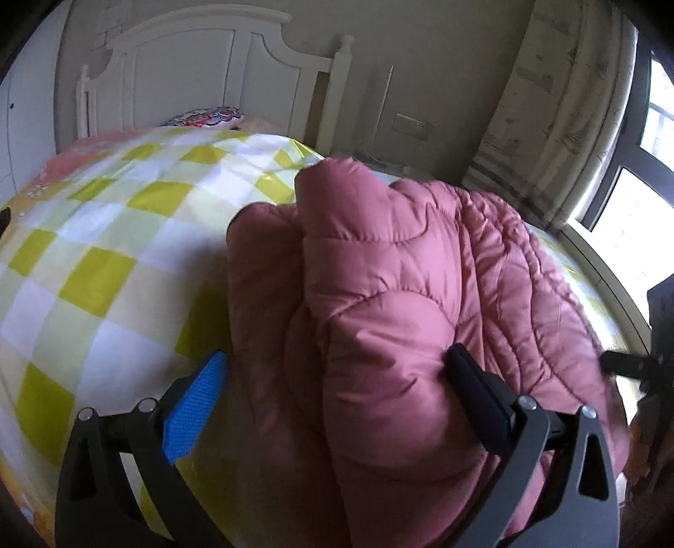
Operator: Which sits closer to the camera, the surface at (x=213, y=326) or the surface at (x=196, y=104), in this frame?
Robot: surface at (x=213, y=326)
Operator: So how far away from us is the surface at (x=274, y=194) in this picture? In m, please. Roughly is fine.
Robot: 0.33
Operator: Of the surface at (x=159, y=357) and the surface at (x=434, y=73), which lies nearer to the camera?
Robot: surface at (x=159, y=357)
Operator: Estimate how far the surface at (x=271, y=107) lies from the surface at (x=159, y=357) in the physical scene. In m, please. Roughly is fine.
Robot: 1.14
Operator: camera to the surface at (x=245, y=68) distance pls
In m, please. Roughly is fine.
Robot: 0.81
